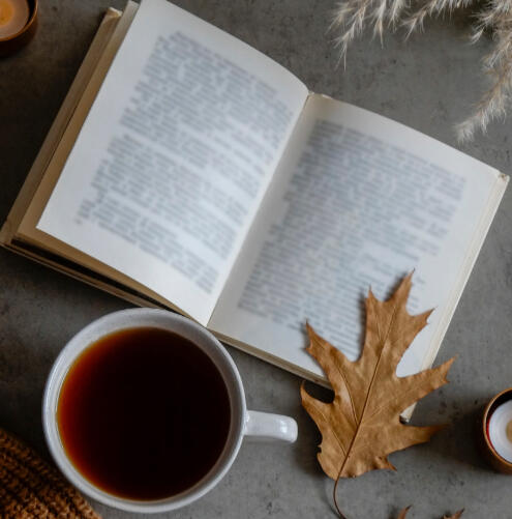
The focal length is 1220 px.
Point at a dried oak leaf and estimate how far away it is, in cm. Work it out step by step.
Position in the image: (371, 391)
Edge pixels: (344, 476), (409, 275)
Span in pixels = √((409 - 344)² + (476 - 275)²) = 211 px
Actual span ≈ 12.6 cm
Distance = focal length × actual span / span in pixels = 1220 × 12.6 / 211 = 72.9 cm
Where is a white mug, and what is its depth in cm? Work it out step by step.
Position in the image: (231, 381)
Edge pixels: (47, 381), (295, 435)
Span in pixels = √((295 - 47)² + (435 - 381)²) = 254 px
Actual span ≈ 13.8 cm
Distance = focal length × actual span / span in pixels = 1220 × 13.8 / 254 = 66.3 cm
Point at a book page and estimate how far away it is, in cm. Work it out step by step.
Position in the image: (356, 234)
Edge pixels: (234, 340), (453, 149)
Span in pixels = √((453 - 234)² + (340 - 149)²) = 291 px
Actual span ≈ 17.6 cm
Distance = focal length × actual span / span in pixels = 1220 × 17.6 / 291 = 73.8 cm
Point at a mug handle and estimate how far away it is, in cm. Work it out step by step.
Position in the image: (270, 427)
Edge pixels: (245, 423), (296, 431)
Span in pixels = √((296 - 245)² + (431 - 423)²) = 52 px
Actual span ≈ 2.8 cm
Distance = focal length × actual span / span in pixels = 1220 × 2.8 / 52 = 65.7 cm
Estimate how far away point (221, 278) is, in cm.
72.2
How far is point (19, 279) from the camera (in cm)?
72.6
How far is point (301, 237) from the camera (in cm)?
73.5
